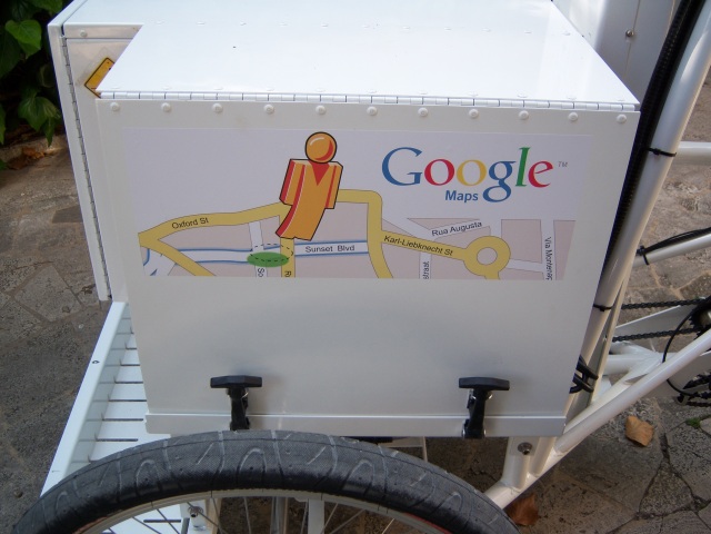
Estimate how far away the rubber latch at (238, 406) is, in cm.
92.1
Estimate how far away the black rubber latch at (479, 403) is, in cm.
93.2
